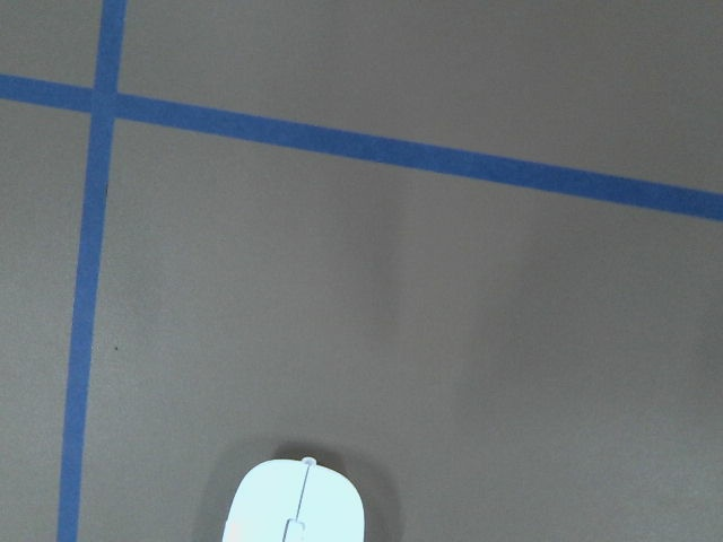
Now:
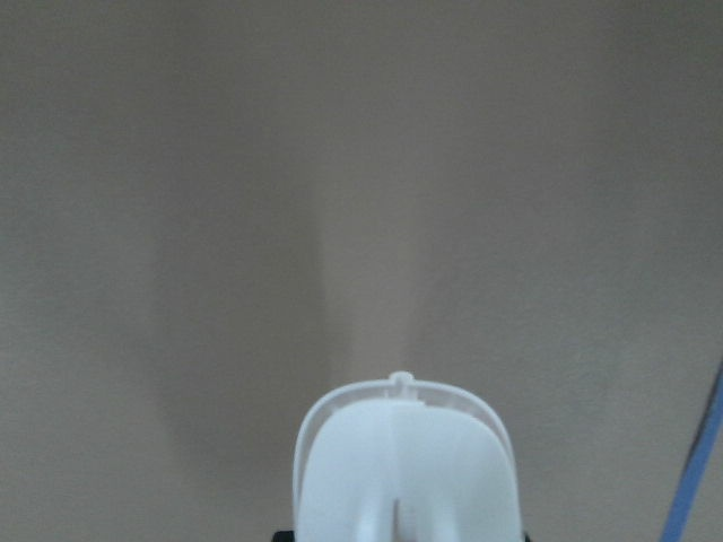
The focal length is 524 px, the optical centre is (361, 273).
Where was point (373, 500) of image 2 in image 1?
out of view
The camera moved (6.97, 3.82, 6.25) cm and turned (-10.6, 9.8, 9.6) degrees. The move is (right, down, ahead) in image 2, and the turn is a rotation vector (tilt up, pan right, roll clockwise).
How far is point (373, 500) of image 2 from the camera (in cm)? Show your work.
In image 1: out of view, so can't triangulate
Estimated depth ≈ 14.7 cm
